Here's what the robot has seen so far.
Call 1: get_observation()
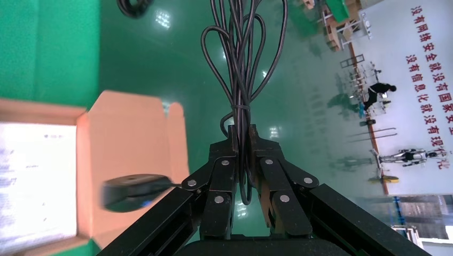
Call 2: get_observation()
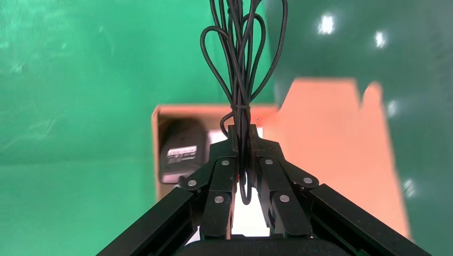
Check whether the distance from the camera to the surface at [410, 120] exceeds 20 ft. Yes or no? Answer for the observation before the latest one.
No.
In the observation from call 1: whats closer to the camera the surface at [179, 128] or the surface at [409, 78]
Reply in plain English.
Going with the surface at [179, 128].
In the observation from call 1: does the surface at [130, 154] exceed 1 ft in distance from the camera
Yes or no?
Yes.
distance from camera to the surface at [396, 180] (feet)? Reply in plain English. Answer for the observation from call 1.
The surface at [396, 180] sits about 11.6 ft away.
